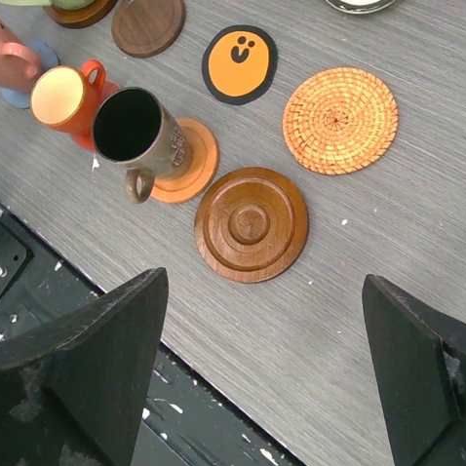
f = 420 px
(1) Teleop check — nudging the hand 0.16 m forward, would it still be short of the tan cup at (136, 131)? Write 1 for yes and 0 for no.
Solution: 1
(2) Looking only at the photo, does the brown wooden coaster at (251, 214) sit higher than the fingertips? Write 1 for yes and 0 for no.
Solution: 1.
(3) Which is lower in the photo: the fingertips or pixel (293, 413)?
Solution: Pixel (293, 413) is lower in the photo.
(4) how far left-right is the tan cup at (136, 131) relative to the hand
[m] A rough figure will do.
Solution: Something like 0.12 m left.
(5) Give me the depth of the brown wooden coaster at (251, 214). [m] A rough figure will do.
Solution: I'd estimate 0.40 m.
